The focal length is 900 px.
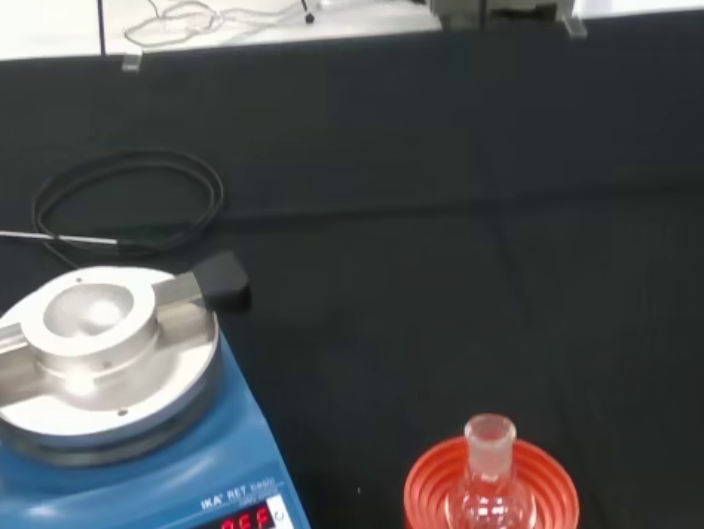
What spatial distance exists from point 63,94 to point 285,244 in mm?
363

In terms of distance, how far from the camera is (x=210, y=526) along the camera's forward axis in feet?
1.601

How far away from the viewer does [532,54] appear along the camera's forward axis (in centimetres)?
100.3

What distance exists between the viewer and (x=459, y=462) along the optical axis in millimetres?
518

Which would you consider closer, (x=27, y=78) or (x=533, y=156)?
(x=533, y=156)

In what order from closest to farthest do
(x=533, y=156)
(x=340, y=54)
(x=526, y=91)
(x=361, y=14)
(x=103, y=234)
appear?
(x=103, y=234) < (x=533, y=156) < (x=526, y=91) < (x=340, y=54) < (x=361, y=14)

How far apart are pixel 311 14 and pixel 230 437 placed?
8.335 ft

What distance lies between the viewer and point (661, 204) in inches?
30.84

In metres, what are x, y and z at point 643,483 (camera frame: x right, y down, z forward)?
(0.179, 0.135, 0.562)

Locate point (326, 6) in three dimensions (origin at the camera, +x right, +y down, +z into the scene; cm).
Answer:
(-8.4, -82.4, 293.9)

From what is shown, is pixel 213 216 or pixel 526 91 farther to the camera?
pixel 526 91

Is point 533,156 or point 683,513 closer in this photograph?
point 683,513

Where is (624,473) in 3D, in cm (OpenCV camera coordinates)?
(16.9, 13.0, 56.8)

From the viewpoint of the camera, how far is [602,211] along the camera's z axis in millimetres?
778

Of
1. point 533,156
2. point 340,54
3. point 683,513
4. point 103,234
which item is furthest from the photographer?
point 340,54

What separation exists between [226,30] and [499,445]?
100.01 inches

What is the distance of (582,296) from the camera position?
0.696 m

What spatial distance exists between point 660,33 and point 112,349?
30.22 inches

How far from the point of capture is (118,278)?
1.815 feet

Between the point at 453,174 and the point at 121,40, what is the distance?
2.199 meters

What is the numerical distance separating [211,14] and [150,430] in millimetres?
2591

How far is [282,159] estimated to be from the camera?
0.855m

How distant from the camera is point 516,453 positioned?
52.5cm
